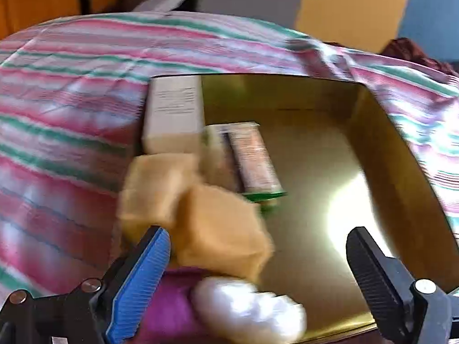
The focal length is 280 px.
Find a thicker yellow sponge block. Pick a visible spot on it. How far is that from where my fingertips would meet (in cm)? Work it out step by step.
Where the fingertips would meet: at (257, 224), depth ≈ 13.1 cm
Thicker yellow sponge block: at (222, 235), depth ≈ 17.4 cm
Ahead = object depth - fingertip depth = 17.4 - 13.1 = 4.3 cm
Right of the fingertips ≈ -2.3 cm
Down from the fingertips ≈ 2.0 cm
Total distance = √(ahead² + right² + down²) = √(4.3² + (-2.3)² + 2.0²) = 5.3 cm
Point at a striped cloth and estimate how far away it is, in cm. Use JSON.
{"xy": [20, 149], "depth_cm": 24.4}
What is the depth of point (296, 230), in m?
0.242
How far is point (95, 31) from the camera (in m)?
0.444
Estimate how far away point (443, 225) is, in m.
0.210
